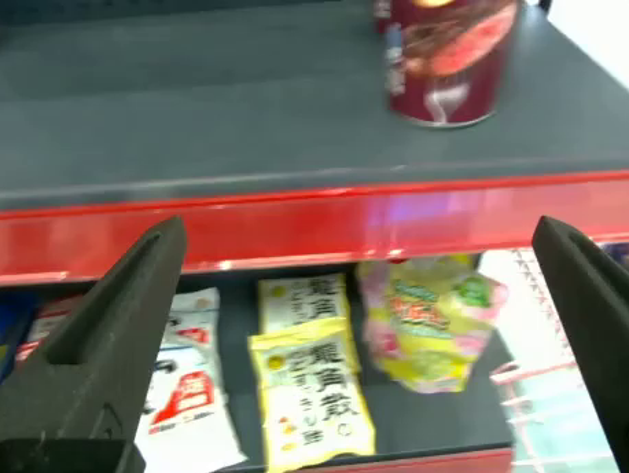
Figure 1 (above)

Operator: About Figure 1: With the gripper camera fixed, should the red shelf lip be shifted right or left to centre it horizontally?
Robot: left
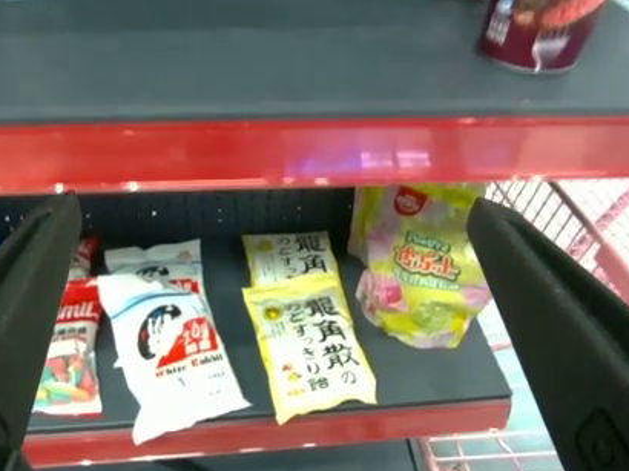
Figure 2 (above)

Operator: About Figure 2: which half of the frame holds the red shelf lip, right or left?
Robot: left
